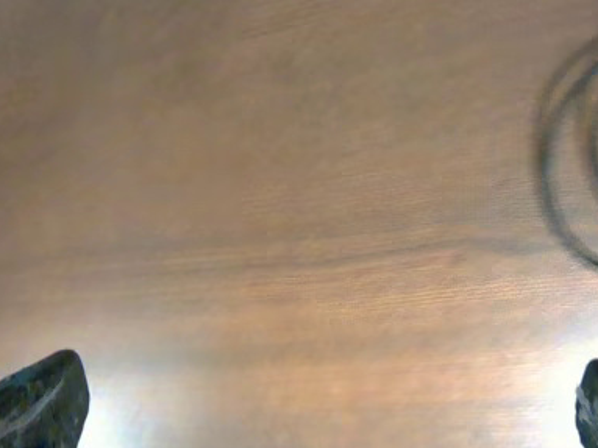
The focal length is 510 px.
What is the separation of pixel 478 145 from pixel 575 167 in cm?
6.4

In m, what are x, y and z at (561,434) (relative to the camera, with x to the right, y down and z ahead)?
(0.179, 0.144, 0.337)

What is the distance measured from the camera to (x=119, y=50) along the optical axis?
1.345ft

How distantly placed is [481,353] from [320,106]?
20.9 centimetres

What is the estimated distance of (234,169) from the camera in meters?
0.390

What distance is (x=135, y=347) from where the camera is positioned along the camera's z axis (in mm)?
427

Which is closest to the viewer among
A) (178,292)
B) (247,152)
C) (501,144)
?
(501,144)

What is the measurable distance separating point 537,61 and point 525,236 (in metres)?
0.118

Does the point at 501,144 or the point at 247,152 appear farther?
the point at 247,152

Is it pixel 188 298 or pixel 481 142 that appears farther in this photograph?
pixel 188 298

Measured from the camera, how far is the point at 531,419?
0.342 m

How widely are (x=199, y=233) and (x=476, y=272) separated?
8.29 inches

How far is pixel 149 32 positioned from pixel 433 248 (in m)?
0.275

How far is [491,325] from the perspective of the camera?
34.5cm

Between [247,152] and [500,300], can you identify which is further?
[247,152]

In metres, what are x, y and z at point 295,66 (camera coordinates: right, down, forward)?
(-0.002, -0.116, 0.370)

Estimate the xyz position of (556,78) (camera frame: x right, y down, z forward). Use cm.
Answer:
(17.1, -9.6, 32.0)

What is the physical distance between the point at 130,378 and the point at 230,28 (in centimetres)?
29.1

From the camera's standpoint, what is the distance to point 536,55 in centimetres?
32.3

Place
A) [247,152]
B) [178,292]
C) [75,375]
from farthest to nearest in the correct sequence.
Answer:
1. [178,292]
2. [247,152]
3. [75,375]

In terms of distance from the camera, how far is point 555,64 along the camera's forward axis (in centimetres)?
32.0

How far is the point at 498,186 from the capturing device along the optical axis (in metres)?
0.336

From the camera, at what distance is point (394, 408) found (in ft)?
1.211
